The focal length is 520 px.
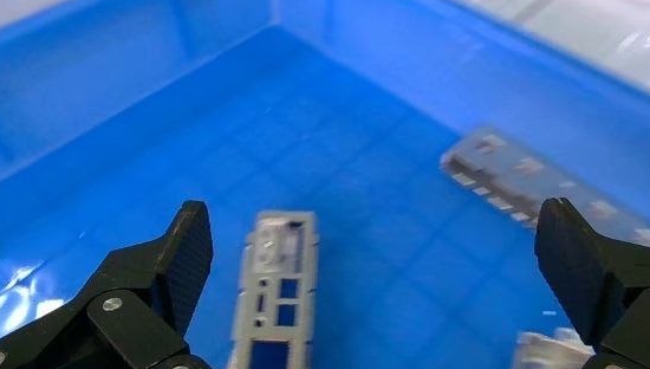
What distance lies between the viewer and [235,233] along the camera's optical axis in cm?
27.8

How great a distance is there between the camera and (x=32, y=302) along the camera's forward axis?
0.838 ft

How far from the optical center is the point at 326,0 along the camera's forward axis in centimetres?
33.8

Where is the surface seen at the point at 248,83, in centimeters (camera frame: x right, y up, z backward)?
(-5.2, 6.9, -35.3)

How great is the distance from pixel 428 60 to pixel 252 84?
12.2 centimetres

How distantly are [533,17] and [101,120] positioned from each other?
33.6 cm

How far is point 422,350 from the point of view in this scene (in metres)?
0.235

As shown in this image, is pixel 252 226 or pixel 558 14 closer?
pixel 252 226

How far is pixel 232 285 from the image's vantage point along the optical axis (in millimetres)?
258

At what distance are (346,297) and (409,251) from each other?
0.042 meters

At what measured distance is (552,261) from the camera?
0.146 meters

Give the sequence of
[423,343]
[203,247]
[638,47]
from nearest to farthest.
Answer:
[203,247], [423,343], [638,47]

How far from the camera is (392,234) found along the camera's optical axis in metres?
0.276

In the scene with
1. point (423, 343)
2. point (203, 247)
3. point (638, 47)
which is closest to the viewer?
point (203, 247)

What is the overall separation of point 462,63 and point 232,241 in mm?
159

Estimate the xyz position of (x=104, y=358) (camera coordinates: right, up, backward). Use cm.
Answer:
(-4.4, -3.5, -10.4)

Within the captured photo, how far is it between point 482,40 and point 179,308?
209 millimetres

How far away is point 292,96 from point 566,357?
22.4 centimetres

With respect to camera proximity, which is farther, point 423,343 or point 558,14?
point 558,14

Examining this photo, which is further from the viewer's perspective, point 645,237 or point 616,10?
point 616,10

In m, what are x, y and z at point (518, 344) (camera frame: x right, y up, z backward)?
(0.086, -0.071, -0.224)

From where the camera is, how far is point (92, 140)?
1.058ft

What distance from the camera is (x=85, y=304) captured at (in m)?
0.108
